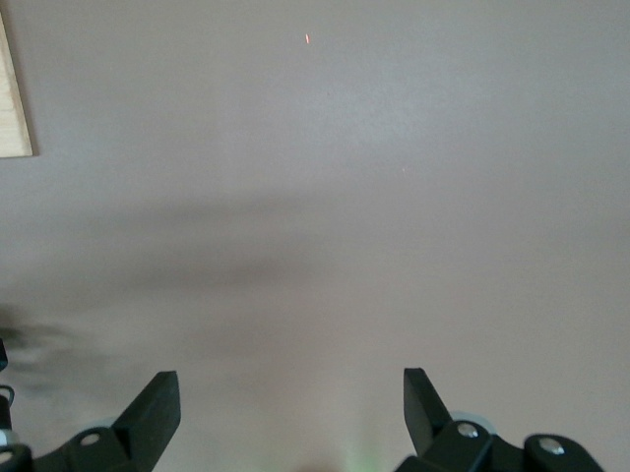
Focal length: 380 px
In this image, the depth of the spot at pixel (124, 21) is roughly 526 millimetres.
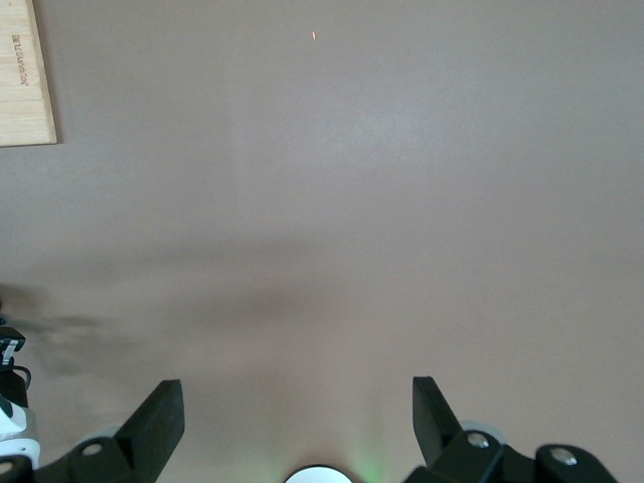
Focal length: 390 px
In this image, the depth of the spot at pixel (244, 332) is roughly 673 millimetres.
